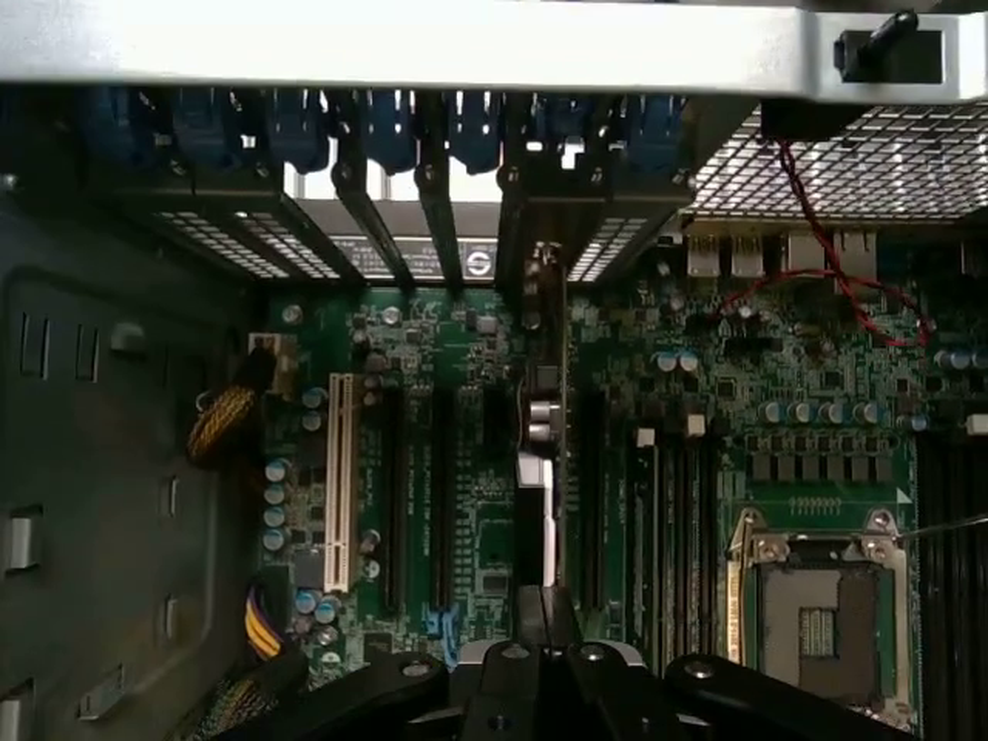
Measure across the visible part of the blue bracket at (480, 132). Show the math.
True size ≈ 1.2 cm
Endpoints: (448, 132), (499, 132)
Size in pixels = 499 − 448 = 51 px
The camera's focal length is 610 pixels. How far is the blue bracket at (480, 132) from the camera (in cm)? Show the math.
Depth = focal length × true size ÷ size in pixels = 610 × 1.2 ÷ 51 = 14.4 cm
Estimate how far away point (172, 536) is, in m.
0.194
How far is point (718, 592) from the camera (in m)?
0.250
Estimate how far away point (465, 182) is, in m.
0.153
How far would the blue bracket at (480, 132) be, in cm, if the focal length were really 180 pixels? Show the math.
Depth = focal length × true size ÷ size in pixels = 180 × 1.2 ÷ 51 = 4.2 cm
